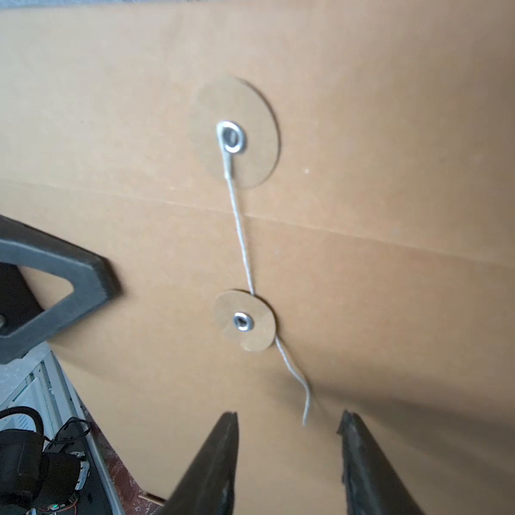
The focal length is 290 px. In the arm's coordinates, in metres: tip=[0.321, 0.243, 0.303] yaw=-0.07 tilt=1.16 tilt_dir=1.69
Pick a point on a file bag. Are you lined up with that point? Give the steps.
File bag: at (463, 268)
Going straight down, the gripper lands at: (312, 436)
Gap right in the picture ~ 0.057 m
Gap up in the picture ~ 0.020 m
Picture right, in the arm's axes = (cos(yaw), sin(yaw)) = (cos(-0.07), sin(-0.07)) = (0.998, -0.070)
Picture up, in the arm's axes = (-sin(yaw), cos(yaw)) = (0.070, 0.998)
Move = gap right * picture right + gap up * picture up = 0.057 * (0.998, -0.070) + 0.020 * (0.070, 0.998) = (0.058, 0.016) m
Goal = tip + move = (0.321, 0.243) + (0.058, 0.016) = (0.379, 0.259) m
Distance to move = sqrt(0.058**2 + 0.016**2) = 0.060 m
Lined up (within 0.02 m)? 0.060 >= 0.02, so no
